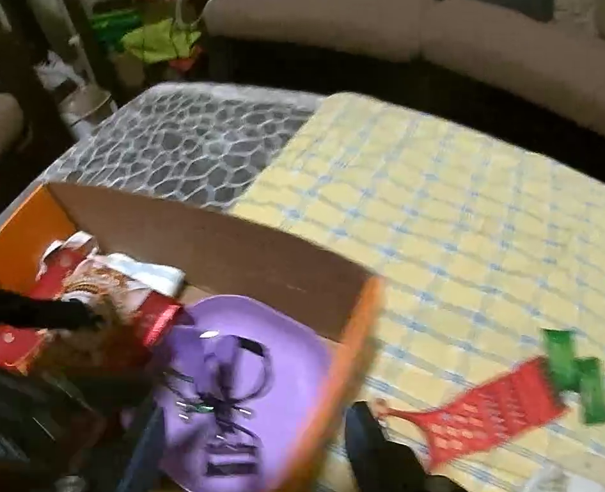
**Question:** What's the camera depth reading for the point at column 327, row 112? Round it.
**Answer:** Around 0.48 m.

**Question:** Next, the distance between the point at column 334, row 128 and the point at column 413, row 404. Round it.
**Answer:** Around 0.32 m.

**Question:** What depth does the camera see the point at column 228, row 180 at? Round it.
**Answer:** Around 0.41 m.

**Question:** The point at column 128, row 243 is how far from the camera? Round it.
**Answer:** Around 0.32 m.

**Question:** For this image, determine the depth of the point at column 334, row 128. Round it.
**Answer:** Around 0.46 m.

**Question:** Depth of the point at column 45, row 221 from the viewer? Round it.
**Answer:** Around 0.30 m.

